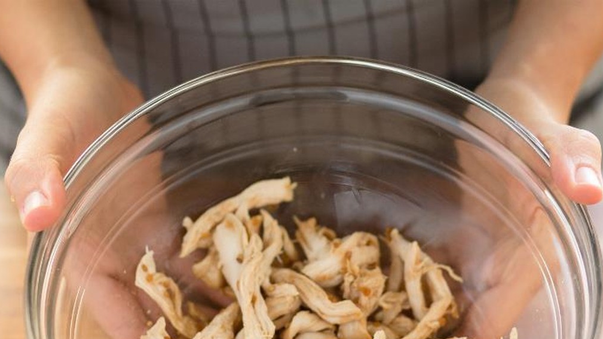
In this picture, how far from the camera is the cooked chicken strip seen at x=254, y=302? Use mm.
621
